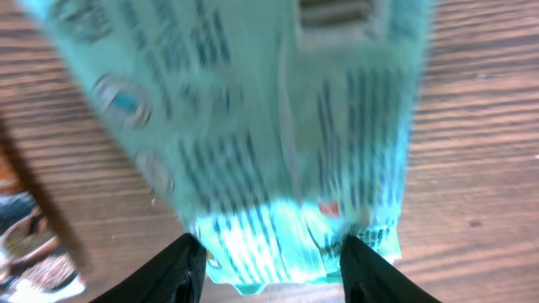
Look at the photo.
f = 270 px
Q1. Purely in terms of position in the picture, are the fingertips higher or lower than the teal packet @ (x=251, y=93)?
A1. Lower

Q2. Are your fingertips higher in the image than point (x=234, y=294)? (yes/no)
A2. Yes

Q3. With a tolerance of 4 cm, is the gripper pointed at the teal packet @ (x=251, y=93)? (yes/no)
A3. No

